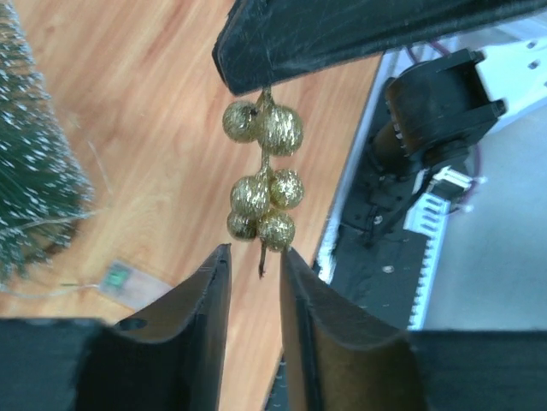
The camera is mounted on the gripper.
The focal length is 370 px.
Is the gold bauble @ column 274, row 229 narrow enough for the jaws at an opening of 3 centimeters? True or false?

true

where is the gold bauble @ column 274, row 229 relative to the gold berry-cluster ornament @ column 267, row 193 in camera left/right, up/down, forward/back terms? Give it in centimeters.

0.2 centimeters to the right, then 1.1 centimeters down, then 0.2 centimeters forward

